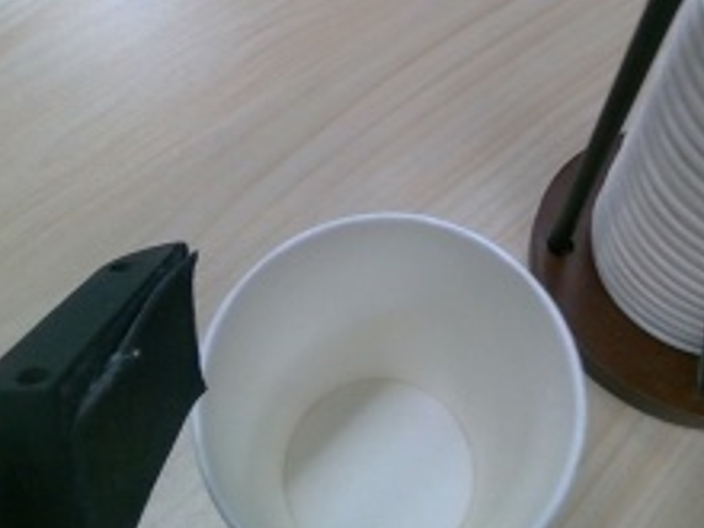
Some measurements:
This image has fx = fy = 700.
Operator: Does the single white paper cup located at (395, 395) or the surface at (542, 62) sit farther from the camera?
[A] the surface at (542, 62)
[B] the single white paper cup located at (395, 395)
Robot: A
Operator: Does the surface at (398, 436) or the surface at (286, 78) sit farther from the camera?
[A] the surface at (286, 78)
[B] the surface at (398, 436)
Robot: A
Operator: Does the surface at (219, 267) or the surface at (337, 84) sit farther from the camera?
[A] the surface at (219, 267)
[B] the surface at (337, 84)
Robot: B
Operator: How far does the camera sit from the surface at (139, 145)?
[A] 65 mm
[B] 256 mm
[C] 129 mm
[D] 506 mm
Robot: B
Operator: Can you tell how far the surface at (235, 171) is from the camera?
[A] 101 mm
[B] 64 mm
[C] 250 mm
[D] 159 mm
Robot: C
